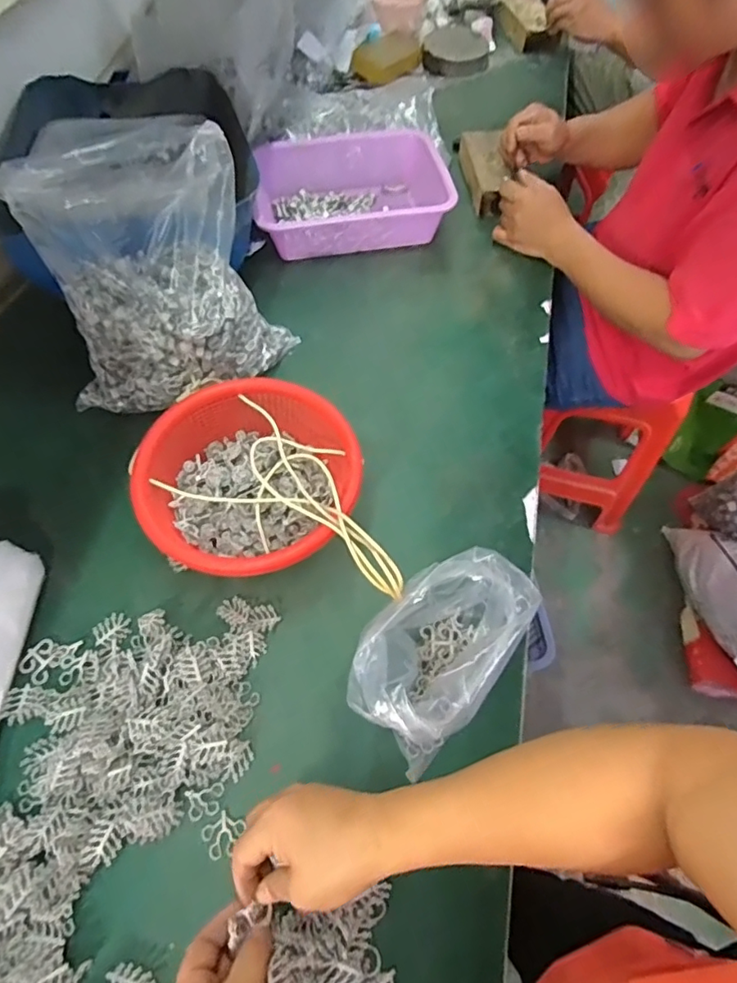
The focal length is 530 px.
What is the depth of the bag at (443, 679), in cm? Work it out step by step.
Edges: (515, 565), (372, 724)
Actual size: about 18.7 cm
Size in pixels = sqrt((515 - 372)^2 + (724 - 565)^2) = 214 px
Distance = focal length * actual size / size in pixels = 530 * 18.7 / 214 = 46.3 cm
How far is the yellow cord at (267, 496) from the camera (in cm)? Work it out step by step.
Edges: (152, 478), (397, 600)
Actual size: about 26.6 cm
Size in pixels = sqrt((397 - 152)^2 + (600 - 478)^2) = 274 px
Distance = focal length * actual size / size in pixels = 530 * 26.6 / 274 = 51.5 cm
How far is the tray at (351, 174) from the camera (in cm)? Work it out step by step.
Edges: (253, 213), (455, 189)
Actual size: about 32.7 cm
Size in pixels = sqrt((455 - 253)^2 + (213 - 189)^2) = 203 px
Distance = focal length * actual size / size in pixels = 530 * 32.7 / 203 = 85.4 cm
